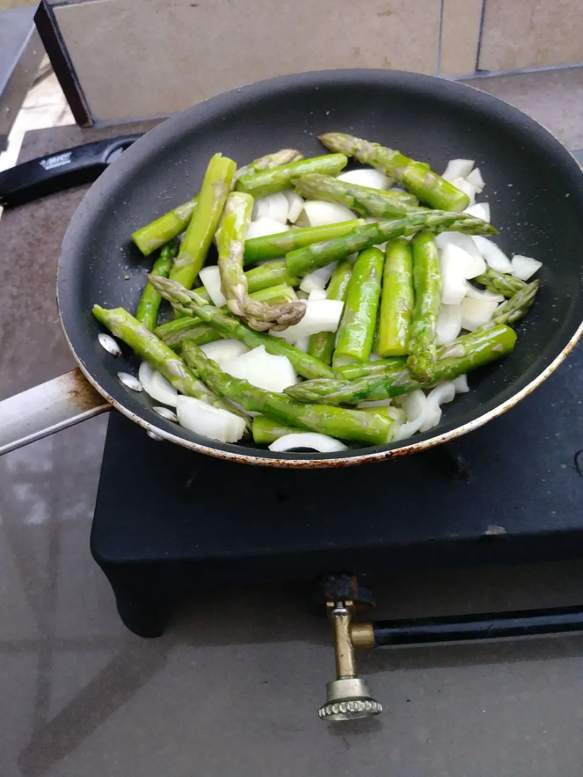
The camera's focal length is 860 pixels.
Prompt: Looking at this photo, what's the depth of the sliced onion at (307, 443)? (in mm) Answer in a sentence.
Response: The depth of the sliced onion at (307, 443) is 430 mm.

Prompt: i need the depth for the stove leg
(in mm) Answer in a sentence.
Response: The camera depth at the stove leg is 462 mm.

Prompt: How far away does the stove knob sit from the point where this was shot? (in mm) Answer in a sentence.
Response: From where the picture was taken, the stove knob is about 417 mm away.

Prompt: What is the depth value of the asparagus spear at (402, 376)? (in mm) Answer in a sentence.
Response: The range from the camera to the asparagus spear at (402, 376) is 440 mm.

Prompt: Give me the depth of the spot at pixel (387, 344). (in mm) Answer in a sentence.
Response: From the lens, the spot at pixel (387, 344) is about 466 mm away.

